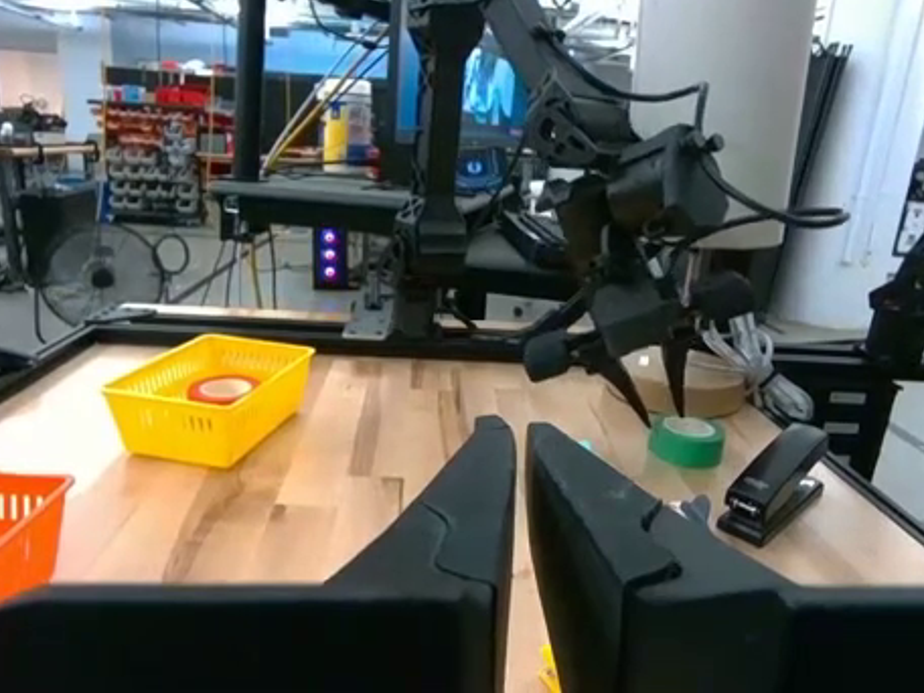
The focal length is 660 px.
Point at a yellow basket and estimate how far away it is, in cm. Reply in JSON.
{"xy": [173, 428], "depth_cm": 47.2}
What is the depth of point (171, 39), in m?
3.650
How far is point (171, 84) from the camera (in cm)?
349.8
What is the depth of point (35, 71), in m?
3.663
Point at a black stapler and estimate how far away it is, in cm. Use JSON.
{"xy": [775, 489], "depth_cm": 42.8}
